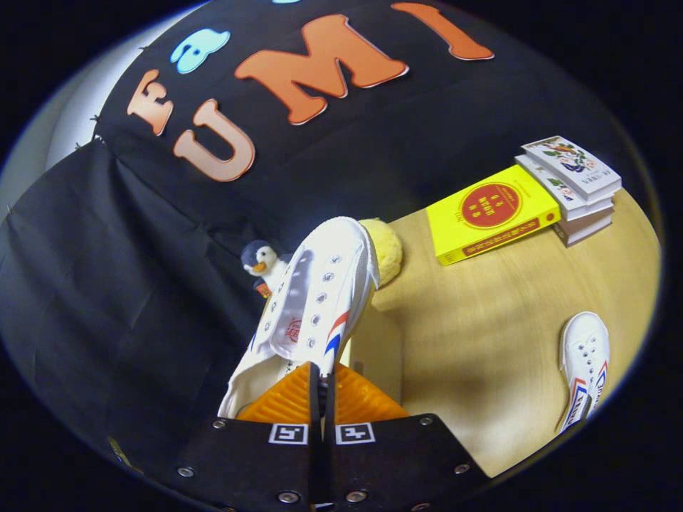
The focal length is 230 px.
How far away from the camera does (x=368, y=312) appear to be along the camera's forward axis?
1.035 ft

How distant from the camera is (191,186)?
0.756m

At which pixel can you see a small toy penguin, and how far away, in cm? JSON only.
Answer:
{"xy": [260, 264], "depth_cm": 57.7}

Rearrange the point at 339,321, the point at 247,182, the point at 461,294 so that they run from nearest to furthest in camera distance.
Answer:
the point at 339,321, the point at 461,294, the point at 247,182

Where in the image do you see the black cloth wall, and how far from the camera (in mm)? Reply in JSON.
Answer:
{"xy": [129, 284], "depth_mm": 617}

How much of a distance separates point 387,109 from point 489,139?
280 mm

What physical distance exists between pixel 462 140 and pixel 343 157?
332mm

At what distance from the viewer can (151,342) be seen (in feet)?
2.002

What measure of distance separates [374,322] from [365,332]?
0.039 metres

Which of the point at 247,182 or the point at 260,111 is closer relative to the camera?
the point at 260,111

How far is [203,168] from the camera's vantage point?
68.1 cm

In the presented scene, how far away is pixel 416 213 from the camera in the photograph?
0.613 metres

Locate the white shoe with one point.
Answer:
[317, 299]

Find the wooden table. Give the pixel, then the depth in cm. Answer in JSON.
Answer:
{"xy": [484, 341], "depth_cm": 28.7}

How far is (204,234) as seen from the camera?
0.896m

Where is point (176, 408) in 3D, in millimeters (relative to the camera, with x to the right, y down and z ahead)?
(-636, 687, 541)

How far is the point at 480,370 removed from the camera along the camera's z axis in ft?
0.848

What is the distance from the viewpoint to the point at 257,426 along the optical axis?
57 millimetres

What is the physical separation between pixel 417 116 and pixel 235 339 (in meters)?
1.143

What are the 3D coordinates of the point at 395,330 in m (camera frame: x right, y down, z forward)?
(0.094, 0.145, 0.376)

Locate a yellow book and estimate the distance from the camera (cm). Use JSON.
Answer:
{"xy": [491, 213], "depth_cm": 37.3}

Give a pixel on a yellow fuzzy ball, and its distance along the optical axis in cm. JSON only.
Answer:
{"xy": [386, 249], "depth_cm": 45.1}

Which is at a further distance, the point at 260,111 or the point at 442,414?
the point at 260,111
